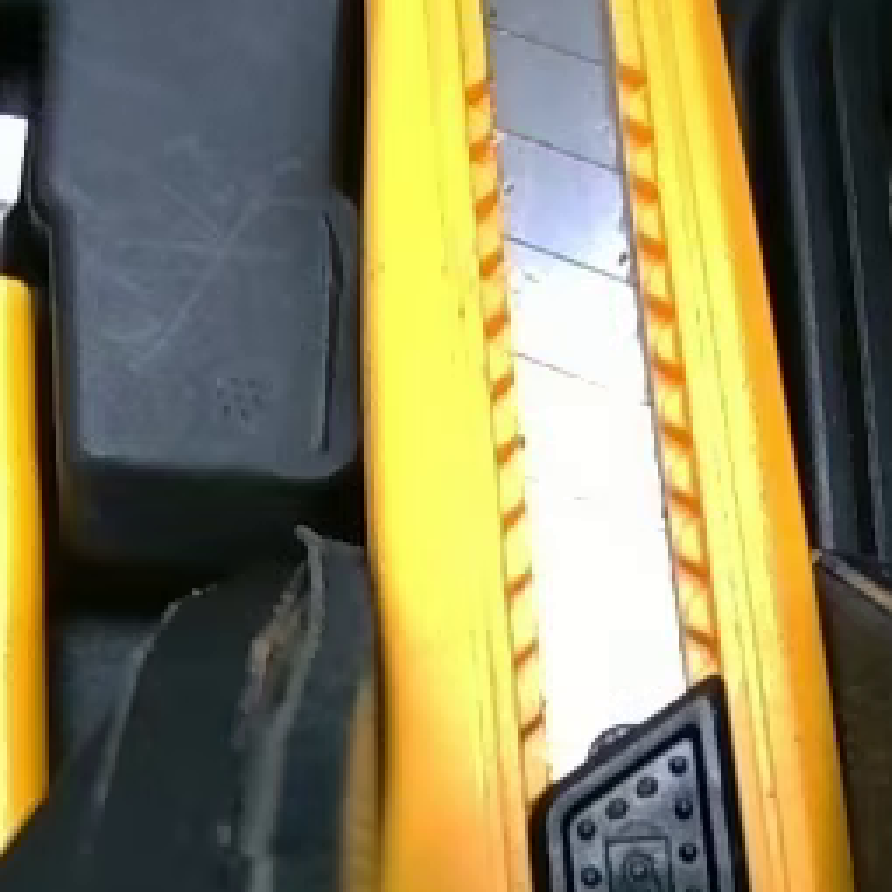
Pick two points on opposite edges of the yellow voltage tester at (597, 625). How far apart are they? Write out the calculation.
True size: about 2.7 cm
Endpoints: (381, 629), (815, 621)
Size in pixels = sqrt((815 - 381)^2 + (629 - 621)^2) = 434 px
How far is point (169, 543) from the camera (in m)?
0.104
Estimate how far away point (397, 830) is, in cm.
8.1
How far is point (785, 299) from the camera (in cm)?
11.7
